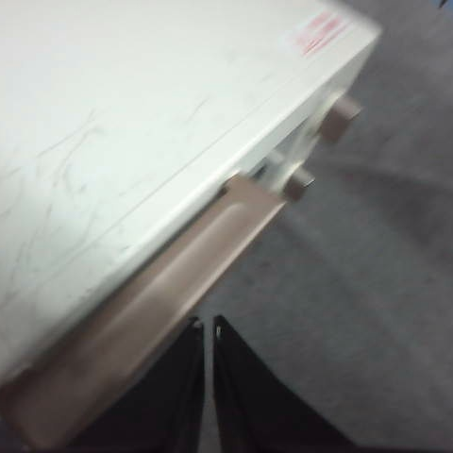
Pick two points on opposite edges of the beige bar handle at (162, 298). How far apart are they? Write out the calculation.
Physical size ≈ 13.2 cm
Opposite edges: (17, 432), (276, 195)
Size in the image = √((276 − 17)² + (432 − 195)²) = 351 px
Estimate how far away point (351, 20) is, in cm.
25.4
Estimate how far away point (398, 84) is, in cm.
57.3
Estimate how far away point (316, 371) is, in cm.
35.3
